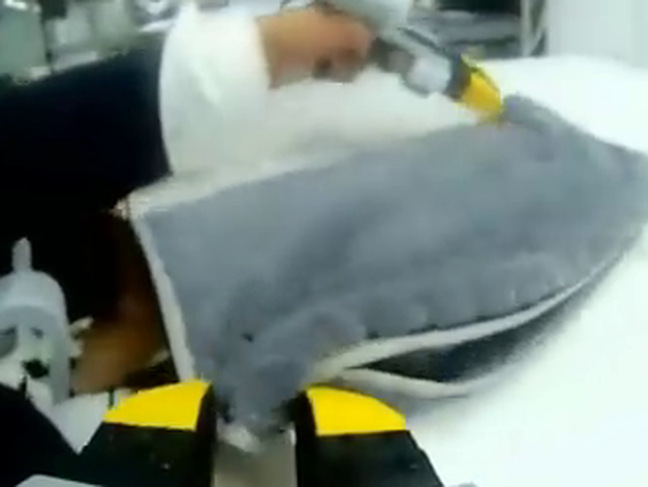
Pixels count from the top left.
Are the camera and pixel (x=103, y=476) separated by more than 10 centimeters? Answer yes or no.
No
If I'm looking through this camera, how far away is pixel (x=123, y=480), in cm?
About 6 centimeters
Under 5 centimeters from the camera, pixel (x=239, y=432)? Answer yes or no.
No
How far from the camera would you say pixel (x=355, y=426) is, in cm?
About 9 centimeters
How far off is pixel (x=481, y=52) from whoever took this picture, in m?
About 2.18 meters
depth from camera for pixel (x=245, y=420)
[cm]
About 11 centimeters
